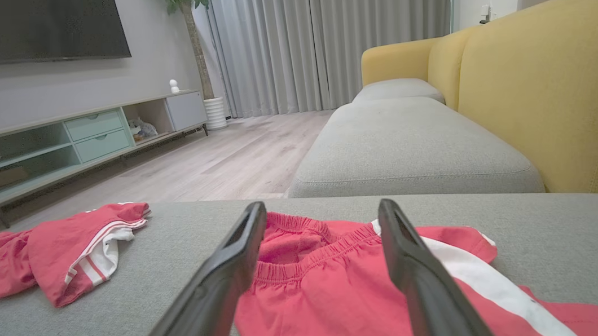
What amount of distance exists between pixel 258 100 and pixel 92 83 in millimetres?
1995

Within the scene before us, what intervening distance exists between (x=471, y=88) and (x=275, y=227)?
4.079ft

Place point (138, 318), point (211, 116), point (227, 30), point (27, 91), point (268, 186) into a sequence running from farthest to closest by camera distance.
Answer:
point (227, 30) > point (211, 116) > point (27, 91) > point (268, 186) > point (138, 318)

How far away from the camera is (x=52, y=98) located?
210.8cm

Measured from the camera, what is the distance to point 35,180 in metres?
1.749

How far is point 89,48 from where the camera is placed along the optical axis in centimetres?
228.2

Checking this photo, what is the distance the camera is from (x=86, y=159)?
1.964 m

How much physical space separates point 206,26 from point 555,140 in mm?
4124

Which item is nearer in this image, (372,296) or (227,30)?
(372,296)

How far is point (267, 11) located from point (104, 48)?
1.960 meters

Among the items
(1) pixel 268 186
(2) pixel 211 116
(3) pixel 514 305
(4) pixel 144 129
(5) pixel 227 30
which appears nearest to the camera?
(3) pixel 514 305

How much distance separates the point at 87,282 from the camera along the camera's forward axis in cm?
30.9

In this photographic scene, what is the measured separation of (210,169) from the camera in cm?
200.9

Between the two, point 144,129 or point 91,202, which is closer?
point 91,202

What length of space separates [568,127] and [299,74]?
3488mm

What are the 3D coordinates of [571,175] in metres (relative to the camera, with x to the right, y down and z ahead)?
(0.522, 0.012, 0.485)

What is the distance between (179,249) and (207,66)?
151.09 inches

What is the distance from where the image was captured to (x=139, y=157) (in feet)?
8.790

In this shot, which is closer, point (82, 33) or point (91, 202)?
point (91, 202)

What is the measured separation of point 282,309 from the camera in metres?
0.214

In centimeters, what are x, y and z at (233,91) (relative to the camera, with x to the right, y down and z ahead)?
(-92.4, -108.4, 408.6)

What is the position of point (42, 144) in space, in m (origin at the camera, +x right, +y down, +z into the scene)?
(-1.737, -0.162, 1.950)

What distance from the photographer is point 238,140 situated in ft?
9.028
